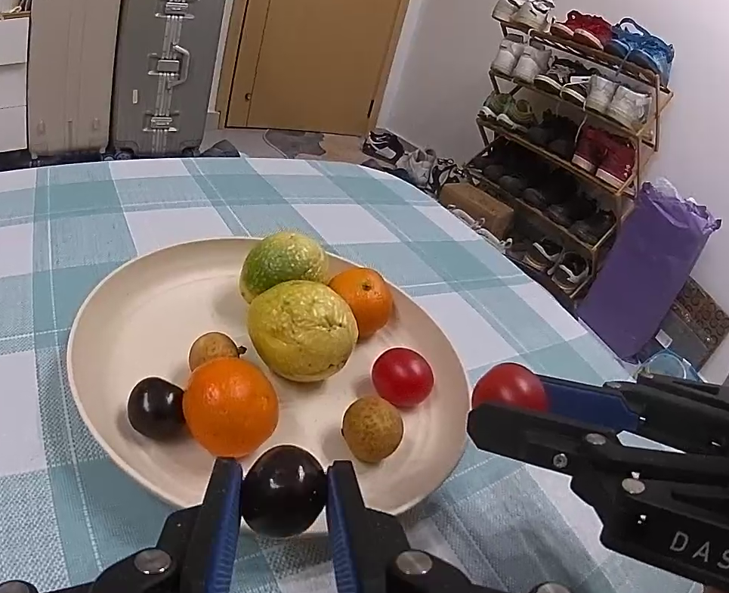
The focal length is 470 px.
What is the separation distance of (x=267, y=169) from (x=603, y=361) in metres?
0.38

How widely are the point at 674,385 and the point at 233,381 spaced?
7.70 inches

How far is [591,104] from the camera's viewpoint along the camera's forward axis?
4.358 ft

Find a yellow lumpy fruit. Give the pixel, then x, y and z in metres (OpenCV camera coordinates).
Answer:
[302,330], at (-0.027, 0.015, 0.204)

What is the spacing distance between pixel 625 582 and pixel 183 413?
0.24 meters

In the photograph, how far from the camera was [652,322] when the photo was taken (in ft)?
4.39

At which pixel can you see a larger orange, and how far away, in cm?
[230, 406], 16.3 cm

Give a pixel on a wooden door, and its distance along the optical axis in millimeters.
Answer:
(319, 0), 1964 millimeters

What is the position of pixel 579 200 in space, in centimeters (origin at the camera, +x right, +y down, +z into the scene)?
(83.3, -38.1, 162.4)

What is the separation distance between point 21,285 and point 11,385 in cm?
8.6

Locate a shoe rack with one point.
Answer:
(569,106)

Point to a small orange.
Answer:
(362, 299)

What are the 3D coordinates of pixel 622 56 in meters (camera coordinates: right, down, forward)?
(0.882, -0.802, 1.212)

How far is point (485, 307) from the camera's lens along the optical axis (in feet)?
1.21

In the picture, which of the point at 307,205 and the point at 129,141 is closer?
the point at 307,205

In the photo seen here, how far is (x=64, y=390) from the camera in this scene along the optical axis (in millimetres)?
182

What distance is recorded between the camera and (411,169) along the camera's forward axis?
6.771ft

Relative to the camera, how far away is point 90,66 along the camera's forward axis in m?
1.20

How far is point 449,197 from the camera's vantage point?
66.10 inches

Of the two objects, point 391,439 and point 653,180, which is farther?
point 653,180

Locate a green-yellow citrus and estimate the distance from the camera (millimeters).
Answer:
(283,262), 243 millimeters

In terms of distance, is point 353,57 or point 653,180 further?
point 353,57

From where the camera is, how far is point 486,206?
1.63m
